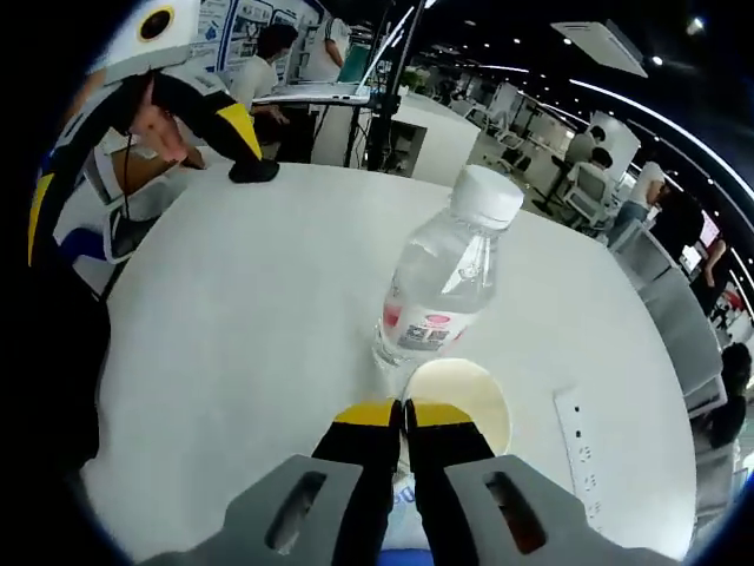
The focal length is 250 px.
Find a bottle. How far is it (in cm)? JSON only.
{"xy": [445, 283], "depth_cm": 12.4}
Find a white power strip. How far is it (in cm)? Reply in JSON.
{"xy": [577, 454], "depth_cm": 18.9}
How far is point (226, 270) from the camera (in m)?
0.243
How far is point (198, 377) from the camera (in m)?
0.161
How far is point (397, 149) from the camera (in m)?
2.119
